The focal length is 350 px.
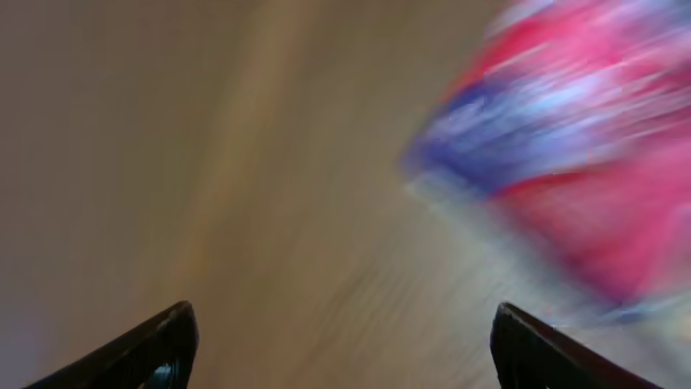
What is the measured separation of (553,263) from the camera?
0.709ft

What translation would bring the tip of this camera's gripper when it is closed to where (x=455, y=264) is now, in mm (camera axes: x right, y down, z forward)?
(82, 17, 159)

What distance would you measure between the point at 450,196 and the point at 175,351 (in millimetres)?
211

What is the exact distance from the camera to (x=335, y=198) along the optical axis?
317 mm

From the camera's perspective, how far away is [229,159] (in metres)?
0.408

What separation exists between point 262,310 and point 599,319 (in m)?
0.304

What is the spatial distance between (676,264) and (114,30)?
0.429 meters

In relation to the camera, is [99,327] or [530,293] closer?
[530,293]

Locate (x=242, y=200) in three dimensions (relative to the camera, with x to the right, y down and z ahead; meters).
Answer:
(-0.113, 0.008, 0.396)

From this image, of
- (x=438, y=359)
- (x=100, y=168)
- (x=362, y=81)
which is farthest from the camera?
(x=100, y=168)

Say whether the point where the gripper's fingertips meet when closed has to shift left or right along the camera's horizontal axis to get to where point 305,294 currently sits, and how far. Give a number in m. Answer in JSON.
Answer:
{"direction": "left", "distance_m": 0.036}

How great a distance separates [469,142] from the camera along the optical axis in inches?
9.58

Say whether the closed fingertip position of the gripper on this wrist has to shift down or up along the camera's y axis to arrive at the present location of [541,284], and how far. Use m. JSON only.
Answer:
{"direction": "down", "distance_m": 0.023}

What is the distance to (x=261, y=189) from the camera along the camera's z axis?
0.376 meters

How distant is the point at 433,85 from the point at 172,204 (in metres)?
0.363

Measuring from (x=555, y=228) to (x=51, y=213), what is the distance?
0.454m

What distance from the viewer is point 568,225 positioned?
21.0cm

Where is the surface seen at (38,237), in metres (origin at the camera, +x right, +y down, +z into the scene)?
(-0.317, 0.046, 0.362)

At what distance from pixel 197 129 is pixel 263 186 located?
119mm

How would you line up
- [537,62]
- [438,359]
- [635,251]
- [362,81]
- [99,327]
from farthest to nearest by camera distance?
[99,327]
[362,81]
[438,359]
[537,62]
[635,251]

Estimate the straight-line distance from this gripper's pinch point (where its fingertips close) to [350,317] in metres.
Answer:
0.231

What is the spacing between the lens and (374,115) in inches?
11.37

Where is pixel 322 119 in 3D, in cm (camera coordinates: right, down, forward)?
(-1.8, -6.8, 32.2)

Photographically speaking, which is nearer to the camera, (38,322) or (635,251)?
(635,251)

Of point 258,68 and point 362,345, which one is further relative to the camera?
point 258,68

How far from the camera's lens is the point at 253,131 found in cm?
38.1

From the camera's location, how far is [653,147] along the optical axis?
18.5 centimetres
